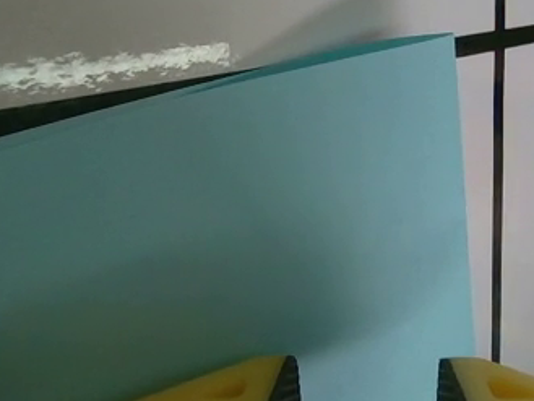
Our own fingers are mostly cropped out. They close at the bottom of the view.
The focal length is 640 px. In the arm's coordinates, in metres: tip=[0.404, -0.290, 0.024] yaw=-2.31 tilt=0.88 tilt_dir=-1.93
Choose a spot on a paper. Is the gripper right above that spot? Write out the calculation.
Paper: at (54, 273)
Spot straight below the gripper: (319, 362)
Offset right in the picture ≈ -0.038 m
Offset up in the picture ≈ 0.026 m
Picture right, in the arm's axes = (cos(yaw), sin(yaw)) = (cos(-2.31), sin(-2.31)) = (-0.674, -0.739)
Picture up, in the arm's axes = (-sin(yaw), cos(yaw)) = (0.739, -0.674)
Move = offset right * picture right + offset up * picture up = -0.038 * (-0.674, -0.739) + 0.026 * (0.739, -0.674) = (0.045, 0.011) m
Target = tip + move = (0.404, -0.290) + (0.045, 0.011) = (0.449, -0.279) m
Distance to move = sqrt(0.045^2 + 0.011^2) = 0.046 m
Lined up (within 0.02 m)? 0.046 >= 0.02, so no
